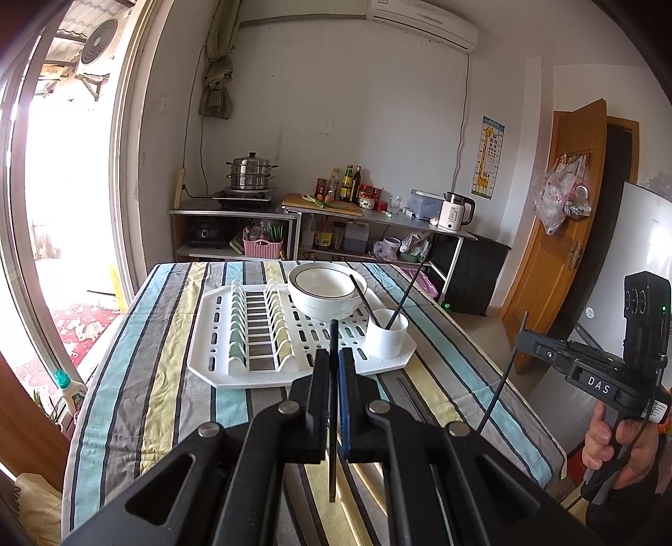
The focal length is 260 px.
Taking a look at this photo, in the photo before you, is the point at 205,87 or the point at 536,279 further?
the point at 536,279

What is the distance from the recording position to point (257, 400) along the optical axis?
12.88 inches

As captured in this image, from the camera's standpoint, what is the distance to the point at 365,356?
1.420ft

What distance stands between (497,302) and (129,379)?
2539 millimetres

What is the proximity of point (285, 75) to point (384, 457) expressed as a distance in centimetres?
194.7

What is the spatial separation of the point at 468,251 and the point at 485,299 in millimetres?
526

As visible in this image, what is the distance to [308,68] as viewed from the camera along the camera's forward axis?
126.8 centimetres

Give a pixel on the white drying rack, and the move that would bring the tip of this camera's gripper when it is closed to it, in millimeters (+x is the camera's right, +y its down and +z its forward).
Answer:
(218, 361), offset (-176, 79, 232)

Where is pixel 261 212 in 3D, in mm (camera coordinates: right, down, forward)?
(-369, -397, 1269)

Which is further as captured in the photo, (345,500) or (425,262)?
(425,262)

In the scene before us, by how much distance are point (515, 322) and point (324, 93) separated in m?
2.272

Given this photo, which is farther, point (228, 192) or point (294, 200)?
point (294, 200)

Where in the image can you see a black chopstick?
[332,420]

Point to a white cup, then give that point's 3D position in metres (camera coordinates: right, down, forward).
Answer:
(385, 339), at (0.087, 0.083, 0.411)

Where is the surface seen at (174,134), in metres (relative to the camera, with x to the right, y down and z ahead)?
(-0.842, -0.826, 1.006)

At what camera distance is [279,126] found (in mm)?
1461

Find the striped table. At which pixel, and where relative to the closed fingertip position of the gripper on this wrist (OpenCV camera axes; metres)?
[139,378], offset (-0.300, 0.104, 0.171)

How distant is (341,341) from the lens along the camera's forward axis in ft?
1.523

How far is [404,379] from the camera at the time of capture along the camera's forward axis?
0.406 metres

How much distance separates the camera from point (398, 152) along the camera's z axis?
1598 millimetres

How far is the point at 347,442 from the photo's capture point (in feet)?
0.224
